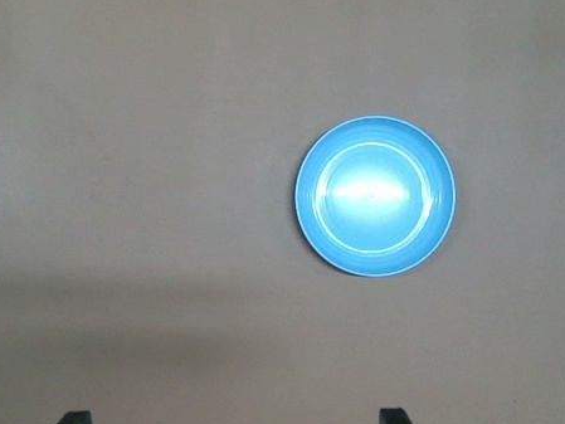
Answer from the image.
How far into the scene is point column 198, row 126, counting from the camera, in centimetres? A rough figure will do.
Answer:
Somewhere near 62 cm.
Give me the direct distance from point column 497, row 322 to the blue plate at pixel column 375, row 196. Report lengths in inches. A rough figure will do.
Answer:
~9 in
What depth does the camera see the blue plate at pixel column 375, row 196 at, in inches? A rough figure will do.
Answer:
I'd say 24 in.
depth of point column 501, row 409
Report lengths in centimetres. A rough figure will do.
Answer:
About 62 cm from the camera.
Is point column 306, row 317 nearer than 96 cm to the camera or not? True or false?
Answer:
true
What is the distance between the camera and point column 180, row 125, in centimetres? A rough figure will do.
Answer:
62 cm.
